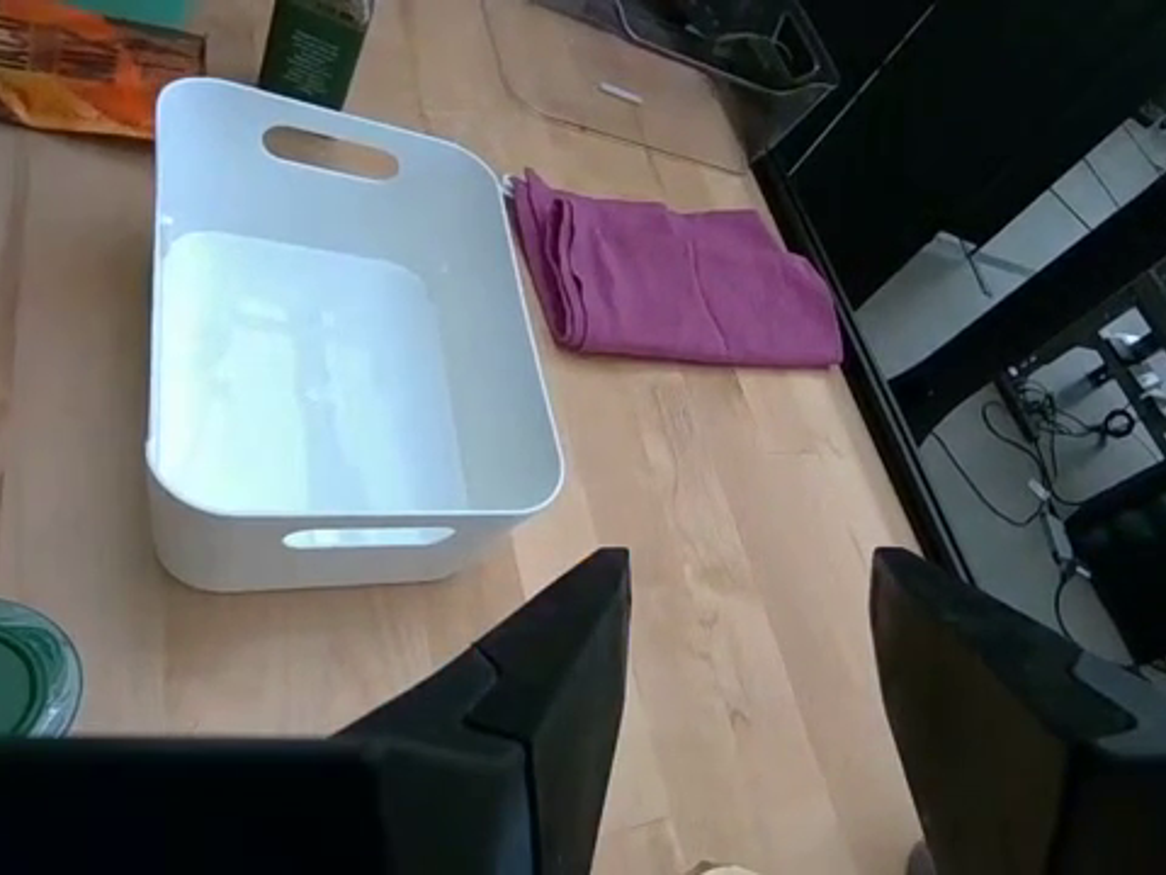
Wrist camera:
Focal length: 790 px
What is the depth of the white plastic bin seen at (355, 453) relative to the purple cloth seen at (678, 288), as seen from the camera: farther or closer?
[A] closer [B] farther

A

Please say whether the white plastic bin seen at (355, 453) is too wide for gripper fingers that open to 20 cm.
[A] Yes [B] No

B

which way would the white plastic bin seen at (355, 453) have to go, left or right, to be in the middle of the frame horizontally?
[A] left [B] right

B

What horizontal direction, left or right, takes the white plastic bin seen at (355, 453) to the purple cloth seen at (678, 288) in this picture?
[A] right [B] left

A

